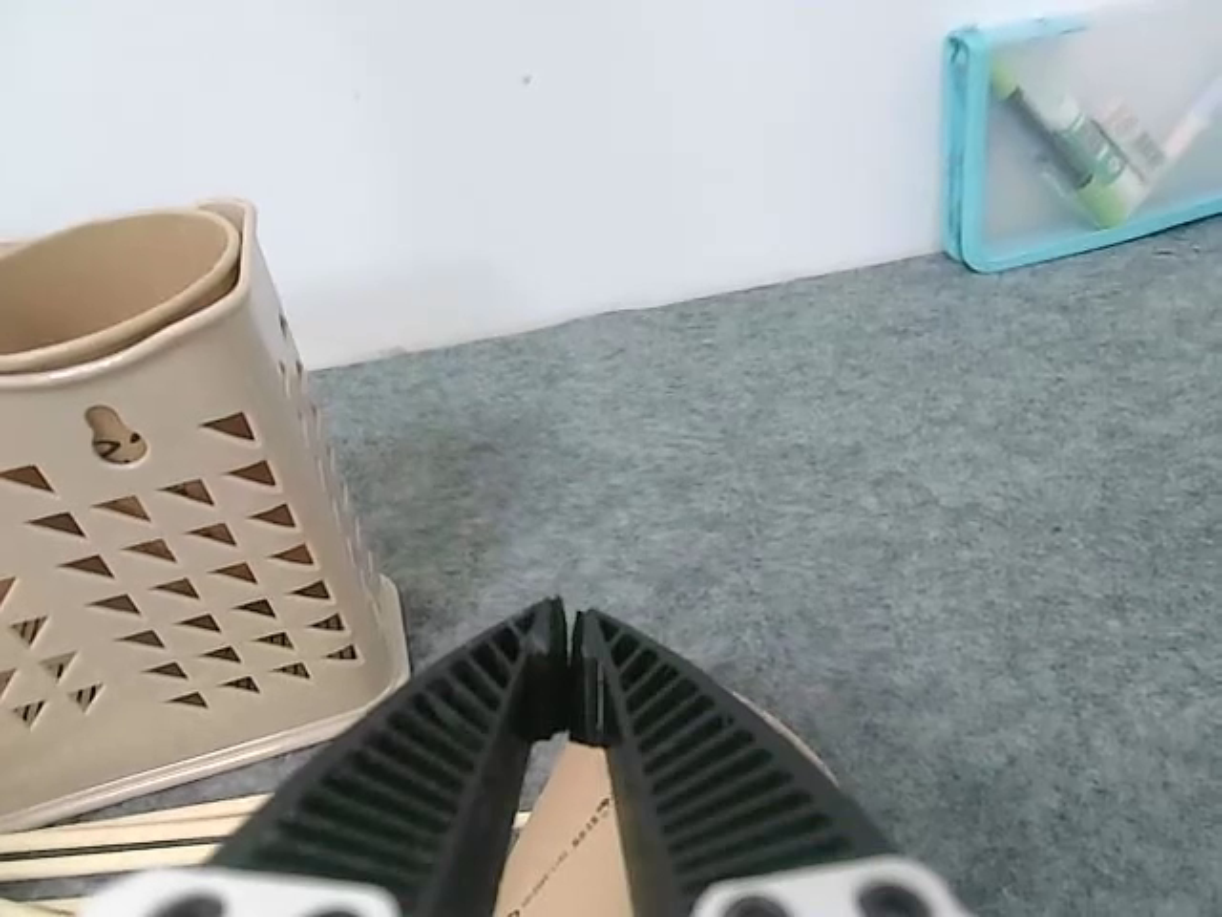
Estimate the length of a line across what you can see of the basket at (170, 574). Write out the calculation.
Real size: about 17.9 cm
Edges: (74, 226), (214, 772)
Size in pixels = sqrt((214 - 74)^2 + (772 - 226)^2) = 564 px
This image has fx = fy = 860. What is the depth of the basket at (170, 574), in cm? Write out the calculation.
Depth = focal length * real size / size in pixels = 860 * 17.9 / 564 = 27.3 cm
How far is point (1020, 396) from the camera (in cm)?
40.4
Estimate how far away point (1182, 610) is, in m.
0.298
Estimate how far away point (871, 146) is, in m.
0.482
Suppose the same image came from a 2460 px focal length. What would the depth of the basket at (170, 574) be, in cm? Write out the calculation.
Depth = focal length * real size / size in pixels = 2460 * 17.9 / 564 = 78.1 cm
